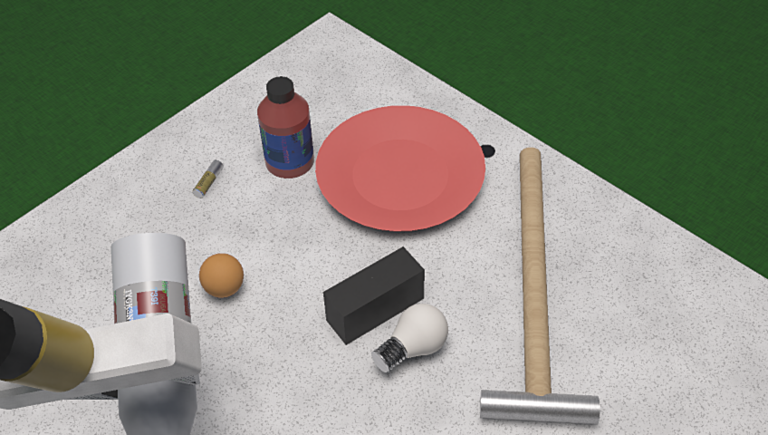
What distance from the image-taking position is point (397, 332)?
37.55 inches

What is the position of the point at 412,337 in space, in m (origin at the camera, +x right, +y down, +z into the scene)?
(0.028, 0.116, 0.946)

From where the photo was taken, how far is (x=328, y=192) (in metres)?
1.097

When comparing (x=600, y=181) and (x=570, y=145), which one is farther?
(x=570, y=145)

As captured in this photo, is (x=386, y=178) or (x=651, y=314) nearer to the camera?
(x=651, y=314)

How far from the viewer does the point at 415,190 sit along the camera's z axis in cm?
111.5

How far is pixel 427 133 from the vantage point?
116.5 cm

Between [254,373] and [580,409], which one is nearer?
[580,409]

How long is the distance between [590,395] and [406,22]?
1533mm

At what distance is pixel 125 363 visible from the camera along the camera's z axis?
0.636 m

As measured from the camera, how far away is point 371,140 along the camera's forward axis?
1163 mm

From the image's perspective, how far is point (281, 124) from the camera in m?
1.071

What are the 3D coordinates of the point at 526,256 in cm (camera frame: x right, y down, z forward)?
(15.0, 4.1, 102.9)

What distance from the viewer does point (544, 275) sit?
101.5 cm

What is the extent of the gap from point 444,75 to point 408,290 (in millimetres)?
1270

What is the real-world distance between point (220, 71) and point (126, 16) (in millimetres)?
316

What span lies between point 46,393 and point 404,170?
56.2cm
